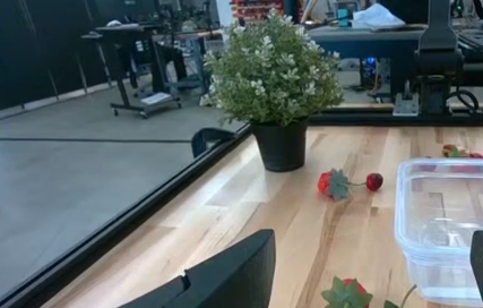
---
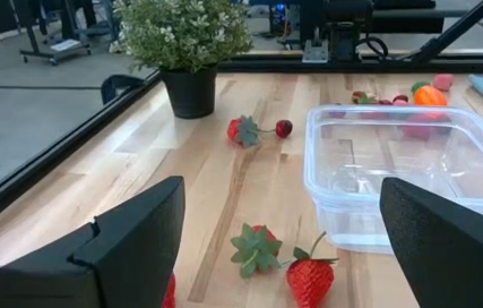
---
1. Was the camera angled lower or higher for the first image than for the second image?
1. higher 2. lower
1
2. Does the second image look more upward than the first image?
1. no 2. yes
1
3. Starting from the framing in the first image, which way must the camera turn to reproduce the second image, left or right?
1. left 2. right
2
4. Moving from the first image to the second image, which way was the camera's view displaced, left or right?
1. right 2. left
1
